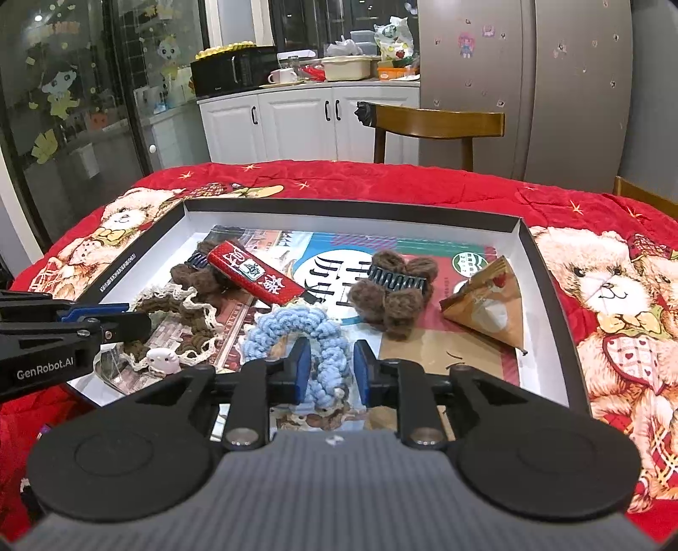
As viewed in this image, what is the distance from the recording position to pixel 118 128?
1318 mm

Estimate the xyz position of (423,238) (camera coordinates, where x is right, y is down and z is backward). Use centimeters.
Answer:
(7.3, -2.5, -25.4)

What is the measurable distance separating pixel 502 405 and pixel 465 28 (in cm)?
125.3

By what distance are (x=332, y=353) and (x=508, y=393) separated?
0.287 feet

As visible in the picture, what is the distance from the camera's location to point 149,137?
5.098ft

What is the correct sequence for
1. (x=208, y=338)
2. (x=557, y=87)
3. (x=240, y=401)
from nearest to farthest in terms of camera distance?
(x=240, y=401) → (x=208, y=338) → (x=557, y=87)

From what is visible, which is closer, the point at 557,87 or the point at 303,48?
the point at 557,87

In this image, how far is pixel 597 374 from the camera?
0.463 ft

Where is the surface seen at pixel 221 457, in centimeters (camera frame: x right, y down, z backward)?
(-2.2, 3.6, -5.0)

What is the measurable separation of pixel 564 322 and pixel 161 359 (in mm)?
233

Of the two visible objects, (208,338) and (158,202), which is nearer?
(208,338)

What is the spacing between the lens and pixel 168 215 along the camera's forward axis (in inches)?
10.96

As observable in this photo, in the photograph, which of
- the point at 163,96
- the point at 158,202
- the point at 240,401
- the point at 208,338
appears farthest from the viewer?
the point at 163,96

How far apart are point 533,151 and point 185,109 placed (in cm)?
204.9

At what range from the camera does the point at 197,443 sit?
0.05 metres

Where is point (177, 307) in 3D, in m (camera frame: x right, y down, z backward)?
(-0.107, 0.026, -0.195)

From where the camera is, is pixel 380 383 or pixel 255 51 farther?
pixel 255 51

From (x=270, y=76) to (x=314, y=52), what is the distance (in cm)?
34.0

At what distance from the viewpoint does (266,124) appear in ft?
5.45

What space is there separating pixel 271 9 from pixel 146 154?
1.31 meters

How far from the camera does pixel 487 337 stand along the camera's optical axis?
0.577 feet

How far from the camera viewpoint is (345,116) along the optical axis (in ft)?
4.97

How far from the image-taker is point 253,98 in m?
1.58
